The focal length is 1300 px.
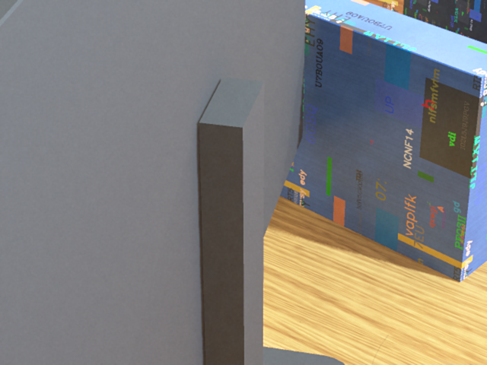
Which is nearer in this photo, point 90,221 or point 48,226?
point 48,226

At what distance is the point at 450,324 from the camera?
3.338 feet

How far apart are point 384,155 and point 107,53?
0.536 m

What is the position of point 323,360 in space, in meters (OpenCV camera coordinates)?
(0.059, 0.132, 0.966)

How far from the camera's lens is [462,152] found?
1002mm

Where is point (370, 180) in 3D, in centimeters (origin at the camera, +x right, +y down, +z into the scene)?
(10.6, -0.2, 108.3)

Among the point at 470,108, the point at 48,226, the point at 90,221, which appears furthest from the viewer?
the point at 470,108

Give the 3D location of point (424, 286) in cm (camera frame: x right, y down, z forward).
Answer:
(14.7, 8.4, 105.9)

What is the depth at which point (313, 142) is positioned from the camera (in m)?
1.112

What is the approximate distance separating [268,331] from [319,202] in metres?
0.167

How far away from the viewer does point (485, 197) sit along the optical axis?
1040 mm

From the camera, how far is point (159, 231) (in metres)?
0.675

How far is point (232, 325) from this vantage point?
0.798 meters

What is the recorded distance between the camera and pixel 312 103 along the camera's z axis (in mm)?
1093

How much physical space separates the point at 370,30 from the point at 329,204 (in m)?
0.176

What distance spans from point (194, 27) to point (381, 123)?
1.247 ft

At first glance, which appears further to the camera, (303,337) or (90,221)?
(303,337)

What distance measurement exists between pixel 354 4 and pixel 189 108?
0.396 metres

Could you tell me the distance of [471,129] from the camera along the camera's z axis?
38.85 inches

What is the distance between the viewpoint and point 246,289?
788 mm

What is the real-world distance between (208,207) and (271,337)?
27.4 centimetres

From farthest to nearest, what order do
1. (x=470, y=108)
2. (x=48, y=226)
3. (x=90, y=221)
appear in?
(x=470, y=108), (x=90, y=221), (x=48, y=226)

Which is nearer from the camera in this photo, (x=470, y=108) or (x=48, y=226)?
(x=48, y=226)
